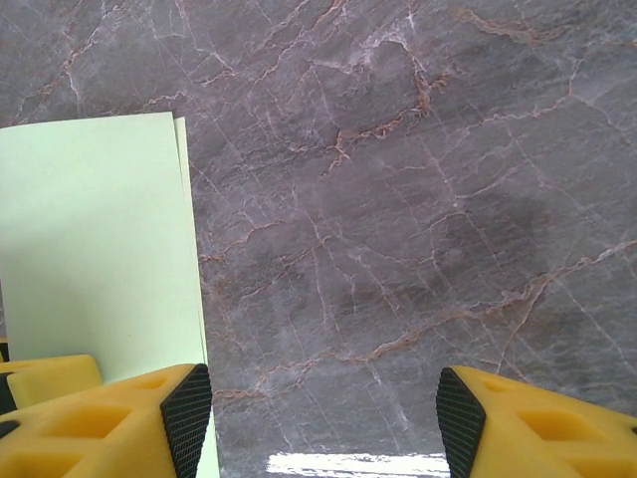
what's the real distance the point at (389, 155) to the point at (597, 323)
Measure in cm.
8 cm
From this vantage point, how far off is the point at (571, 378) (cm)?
11 cm
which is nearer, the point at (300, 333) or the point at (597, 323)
the point at (597, 323)
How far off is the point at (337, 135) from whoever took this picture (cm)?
13 cm
